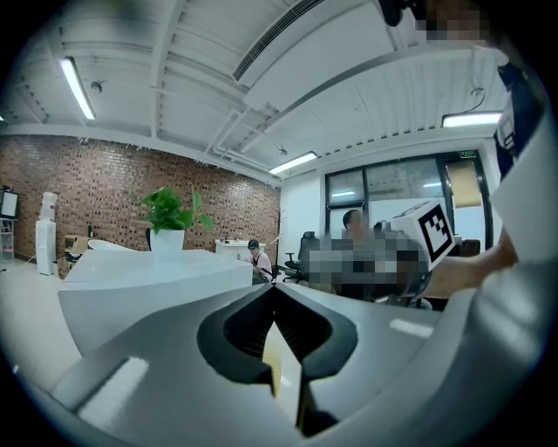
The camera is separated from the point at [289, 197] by 3.8m.
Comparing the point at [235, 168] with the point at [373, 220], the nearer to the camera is the point at [373, 220].
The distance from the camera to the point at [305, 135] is 2.2m.
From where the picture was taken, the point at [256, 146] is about 2.6m away.
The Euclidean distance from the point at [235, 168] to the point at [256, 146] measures 0.7m.
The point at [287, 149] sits 2.8m from the camera.
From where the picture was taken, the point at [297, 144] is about 2.5m away.
